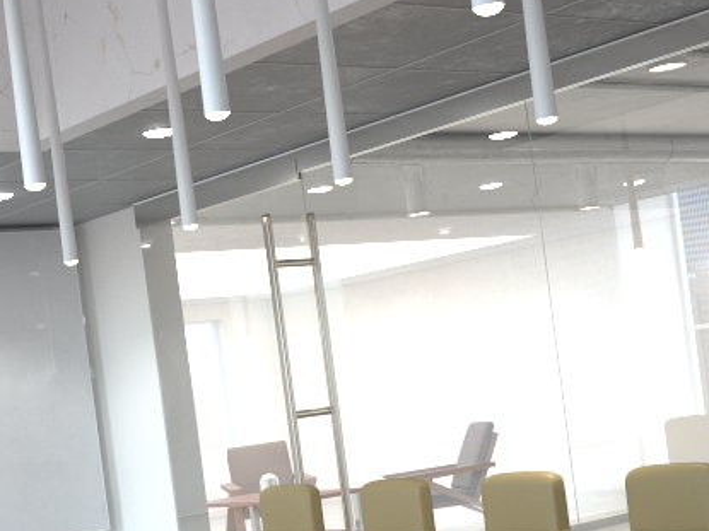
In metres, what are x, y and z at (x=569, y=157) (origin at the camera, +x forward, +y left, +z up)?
(8.59, -1.18, 0.58)

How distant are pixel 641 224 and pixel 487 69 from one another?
3.95 feet

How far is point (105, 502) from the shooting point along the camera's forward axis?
1208 cm

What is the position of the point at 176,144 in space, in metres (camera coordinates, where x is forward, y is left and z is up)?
(6.51, 0.76, 0.52)

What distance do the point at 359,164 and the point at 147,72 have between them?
7.73 ft

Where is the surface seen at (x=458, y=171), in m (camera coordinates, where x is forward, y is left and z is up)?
(9.21, -0.61, 0.55)

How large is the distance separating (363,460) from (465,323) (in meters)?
1.33

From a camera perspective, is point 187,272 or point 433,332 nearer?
point 433,332

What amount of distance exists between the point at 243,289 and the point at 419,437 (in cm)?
197

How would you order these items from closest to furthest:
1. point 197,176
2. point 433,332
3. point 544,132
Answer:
point 544,132
point 433,332
point 197,176

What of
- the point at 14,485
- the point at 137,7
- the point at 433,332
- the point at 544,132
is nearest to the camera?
the point at 137,7

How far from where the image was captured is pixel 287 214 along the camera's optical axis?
10.4m

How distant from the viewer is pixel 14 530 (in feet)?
37.7

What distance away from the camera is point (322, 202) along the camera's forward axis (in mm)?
10137

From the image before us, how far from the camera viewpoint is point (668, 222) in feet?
26.6

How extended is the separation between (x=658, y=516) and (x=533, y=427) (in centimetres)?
283

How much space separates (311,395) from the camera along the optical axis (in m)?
10.3

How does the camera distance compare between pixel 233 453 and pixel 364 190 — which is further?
pixel 233 453

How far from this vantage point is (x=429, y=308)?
943 centimetres

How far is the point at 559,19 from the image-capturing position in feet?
24.9

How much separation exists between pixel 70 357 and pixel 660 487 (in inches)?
276

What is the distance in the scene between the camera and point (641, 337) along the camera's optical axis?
27.1 ft

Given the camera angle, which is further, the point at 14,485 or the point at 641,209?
the point at 14,485
